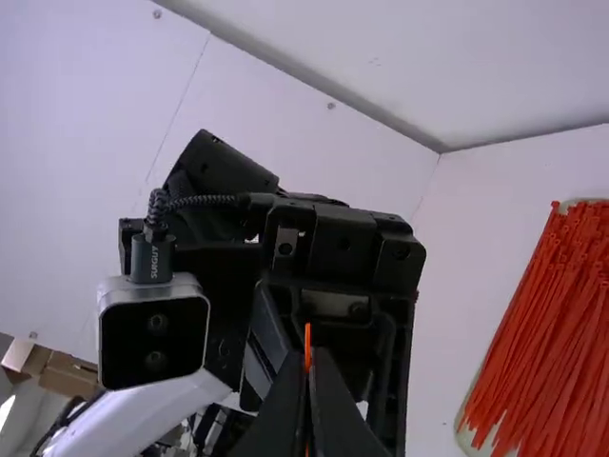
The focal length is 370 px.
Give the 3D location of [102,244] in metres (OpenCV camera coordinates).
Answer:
(-0.444, 0.025, 0.809)

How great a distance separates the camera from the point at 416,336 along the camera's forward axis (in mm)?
718

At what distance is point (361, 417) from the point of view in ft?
0.200

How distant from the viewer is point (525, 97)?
1.932ft

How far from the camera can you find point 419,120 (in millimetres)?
856

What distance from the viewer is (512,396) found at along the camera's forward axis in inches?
18.50

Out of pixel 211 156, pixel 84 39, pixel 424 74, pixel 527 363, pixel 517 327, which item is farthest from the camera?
pixel 84 39

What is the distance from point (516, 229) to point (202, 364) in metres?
0.574

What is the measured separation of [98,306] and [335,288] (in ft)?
0.302

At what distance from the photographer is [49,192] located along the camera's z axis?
781 millimetres

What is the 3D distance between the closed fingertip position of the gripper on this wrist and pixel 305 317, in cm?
5.0

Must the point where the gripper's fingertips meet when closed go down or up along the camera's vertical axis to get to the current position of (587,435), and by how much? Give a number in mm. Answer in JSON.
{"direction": "down", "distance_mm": 169}

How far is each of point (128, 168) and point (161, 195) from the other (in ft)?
2.442

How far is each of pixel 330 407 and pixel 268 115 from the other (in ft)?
2.749

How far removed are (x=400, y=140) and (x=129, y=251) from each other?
0.840 m

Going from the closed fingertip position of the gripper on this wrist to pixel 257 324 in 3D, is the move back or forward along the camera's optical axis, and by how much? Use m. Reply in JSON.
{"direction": "forward", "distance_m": 0.055}

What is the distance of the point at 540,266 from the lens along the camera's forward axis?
0.504 m

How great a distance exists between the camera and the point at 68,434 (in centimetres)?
31.3

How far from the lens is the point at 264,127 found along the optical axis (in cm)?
84.5

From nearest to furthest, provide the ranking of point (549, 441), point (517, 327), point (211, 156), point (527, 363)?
point (211, 156)
point (549, 441)
point (527, 363)
point (517, 327)

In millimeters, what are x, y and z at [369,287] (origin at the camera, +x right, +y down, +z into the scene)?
(27, 23, 158)

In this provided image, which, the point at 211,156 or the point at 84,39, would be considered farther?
the point at 84,39

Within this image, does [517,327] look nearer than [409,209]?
Yes

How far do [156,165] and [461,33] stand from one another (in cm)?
63.3

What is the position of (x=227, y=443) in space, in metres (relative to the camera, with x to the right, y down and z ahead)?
(-0.374, 1.010, 1.780)

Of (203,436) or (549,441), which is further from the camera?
(203,436)

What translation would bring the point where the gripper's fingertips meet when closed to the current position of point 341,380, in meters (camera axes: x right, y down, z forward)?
(0.006, -0.005, -0.021)
